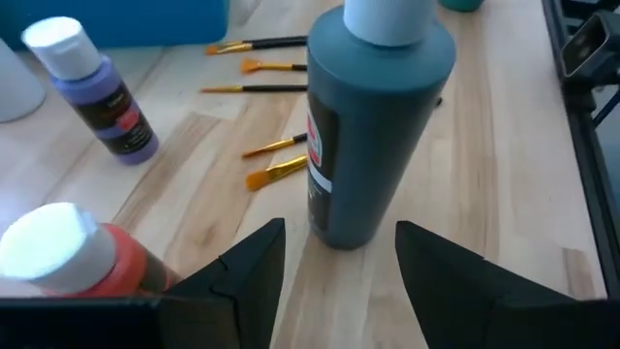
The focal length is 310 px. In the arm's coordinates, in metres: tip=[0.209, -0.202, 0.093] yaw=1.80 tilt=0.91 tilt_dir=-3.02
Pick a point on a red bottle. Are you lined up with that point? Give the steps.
Red bottle: pixel (67, 262)
Going straight down, the gripper lands at: (310, 290)
Offset right in the image ≈ -0.089 m
Offset up in the image ≈ -0.012 m, ignoring height (the point only appears above the landing spot because of the viewpoint)
Image right, in the arm's axes = (cos(yaw), sin(yaw)) = (cos(1.80), sin(1.80)) = (-0.227, 0.974)
Image up, in the arm's axes = (-sin(yaw), cos(yaw)) = (-0.974, -0.227)
Move = offset right × image right + offset up × image up = -0.089 × (-0.227, 0.974) + (-0.012) × (-0.974, -0.227) = (0.032, -0.084) m
New position = tip + move = (0.209, -0.202) + (0.032, -0.084) = (0.241, -0.286) m
Length of the move = √(0.032² + (-0.084)²) = 0.090 m
Lined up (within 0.02 m)? 0.090 ≥ 0.02, so no
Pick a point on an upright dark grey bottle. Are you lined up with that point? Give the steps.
Upright dark grey bottle: pixel (373, 126)
Going straight down, the gripper lands at: (310, 290)
Offset right in the image ≈ 0.008 m
Offset up in the image ≈ 0.028 m
Image right, in the arm's axes = (cos(yaw), sin(yaw)) = (cos(1.80), sin(1.80)) = (-0.227, 0.974)
Image up, in the arm's axes = (-sin(yaw), cos(yaw)) = (-0.974, -0.227)
Move = offset right × image right + offset up × image up = 0.008 × (-0.227, 0.974) + 0.028 × (-0.974, -0.227) = (-0.029, 0.001) m
New position = tip + move = (0.209, -0.202) + (-0.029, 0.001) = (0.180, -0.201) m
Length of the move = √((-0.029)² + 0.001²) = 0.029 m
Lined up (within 0.02 m)? 0.029 ≥ 0.02, so no
